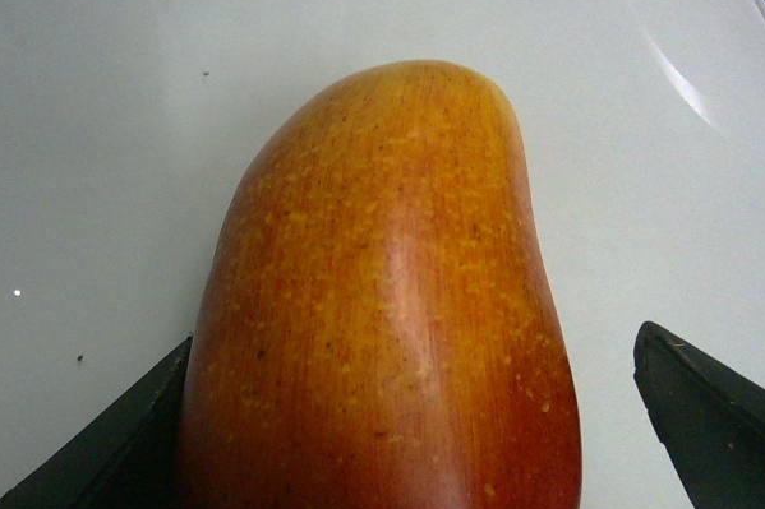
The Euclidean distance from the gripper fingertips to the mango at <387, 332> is 1.6 in.
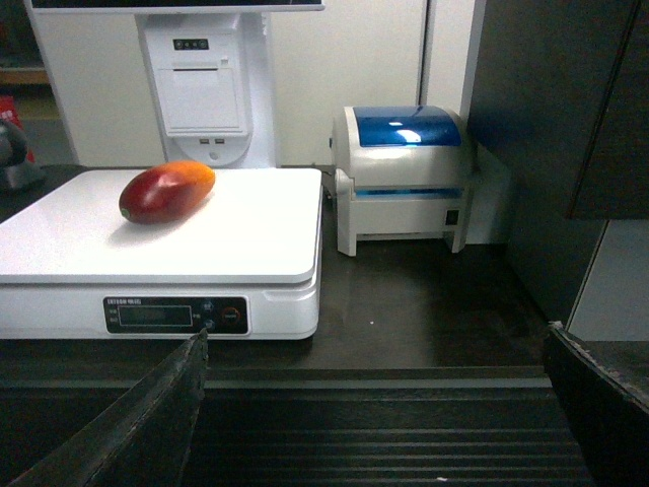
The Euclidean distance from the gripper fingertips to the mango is 14.7 in.
